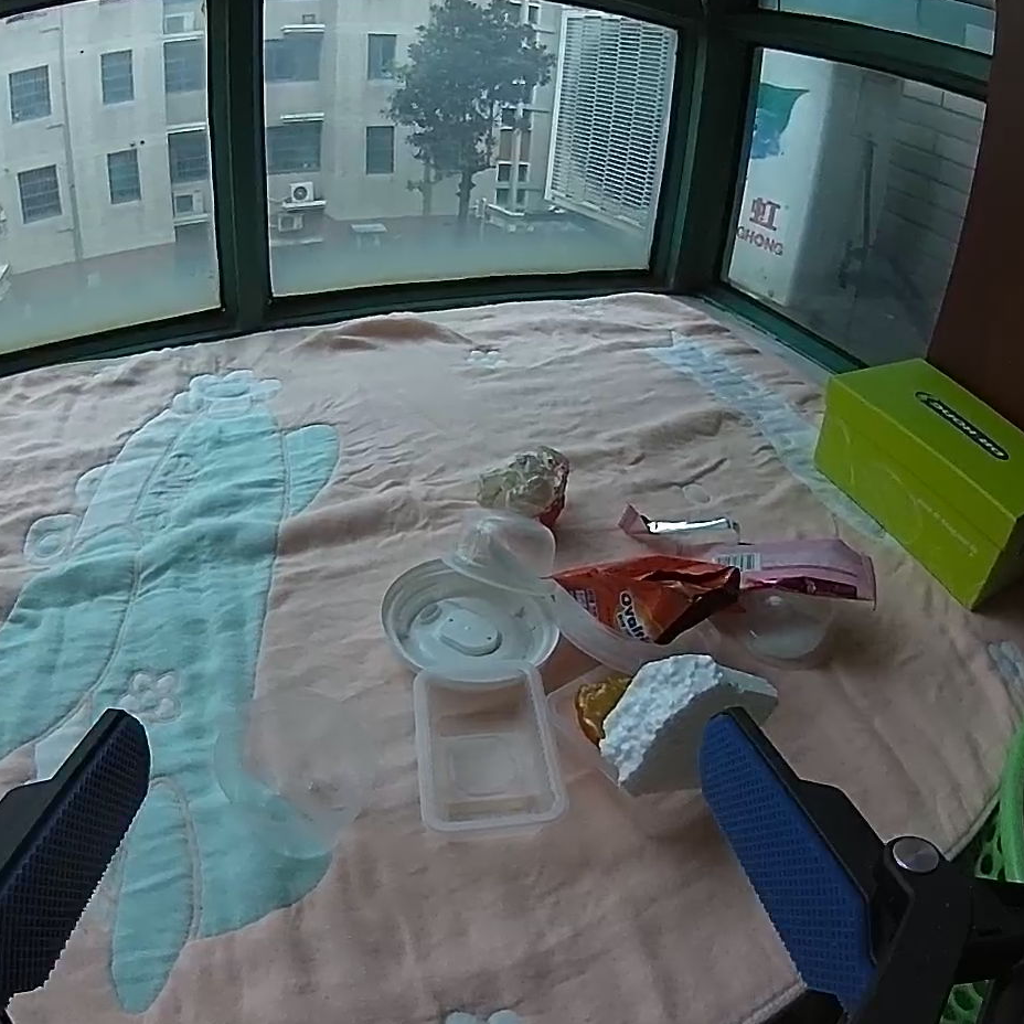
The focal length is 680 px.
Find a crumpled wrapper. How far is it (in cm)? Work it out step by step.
Position in the image: (525, 481)
Edges: (490, 469), (567, 493)
Span in pixels = sqrt((567 - 490)^2 + (493 - 469)^2) = 81 px
Physical span: about 5.1 cm
Distance from the camera = focal length * physical span / span in pixels = 680 * 5.1 / 81 = 42.8 cm
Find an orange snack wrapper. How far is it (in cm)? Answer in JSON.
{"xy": [652, 597], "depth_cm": 28.5}
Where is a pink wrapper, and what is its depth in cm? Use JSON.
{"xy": [807, 569], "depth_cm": 34.3}
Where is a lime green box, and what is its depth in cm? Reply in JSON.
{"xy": [939, 476], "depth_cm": 38.5}
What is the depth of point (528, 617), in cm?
38.2
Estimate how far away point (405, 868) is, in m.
0.26
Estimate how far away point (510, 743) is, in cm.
31.3
